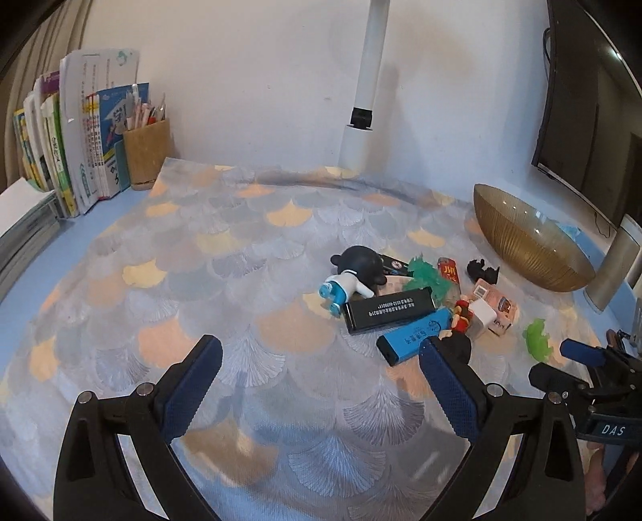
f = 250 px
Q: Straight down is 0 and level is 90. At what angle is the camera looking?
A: 52 deg
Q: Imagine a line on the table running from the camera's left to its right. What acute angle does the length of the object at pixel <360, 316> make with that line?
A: 14 deg
